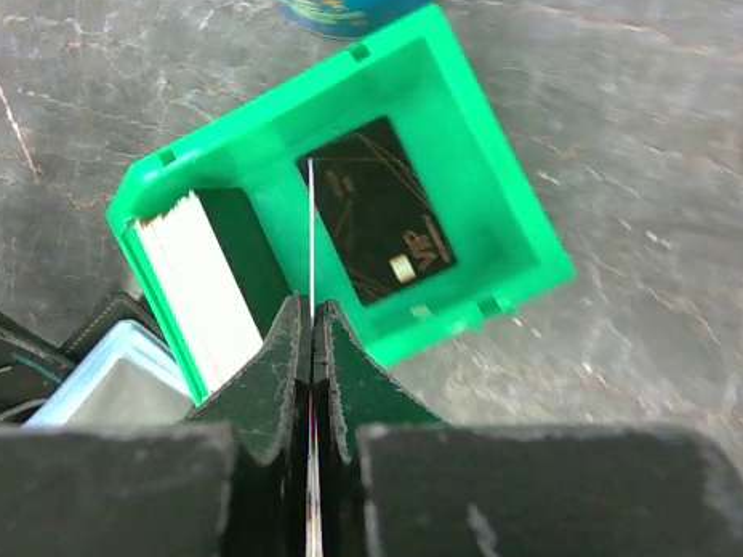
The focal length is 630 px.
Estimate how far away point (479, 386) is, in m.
0.32
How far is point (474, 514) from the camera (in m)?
0.03
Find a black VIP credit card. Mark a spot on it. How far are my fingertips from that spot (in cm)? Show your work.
Where the fingertips would meet: at (311, 313), depth ≈ 14.9 cm
Black VIP credit card: at (378, 216), depth ≈ 32.0 cm
Forward = object depth - fingertip depth = 32.0 - 14.9 = 17.1 cm
Right of the fingertips ≈ 3.2 cm
Down from the fingertips ≈ -2.9 cm
Distance = √(forward² + right² + down²) = √(17.1² + 3.2² + (-2.9)²) = 17.6 cm
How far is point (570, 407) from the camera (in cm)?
31.5
